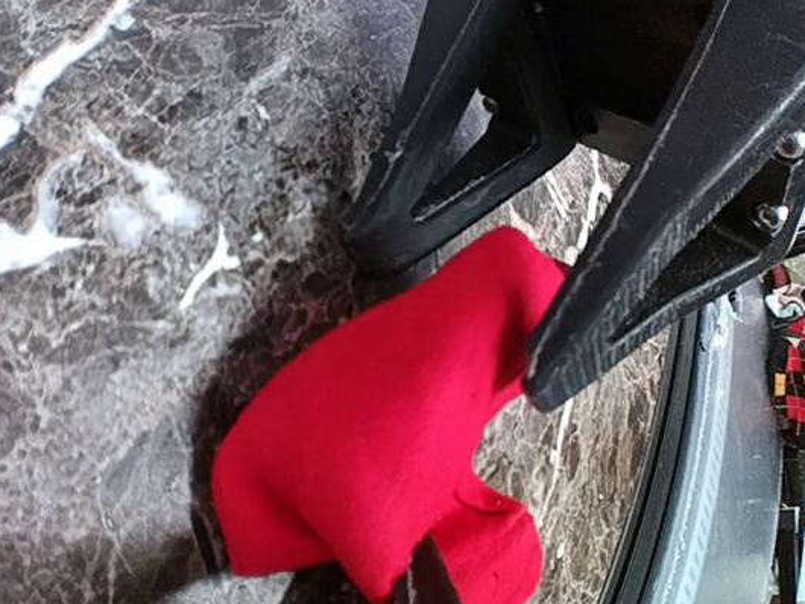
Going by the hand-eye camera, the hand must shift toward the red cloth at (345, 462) up.
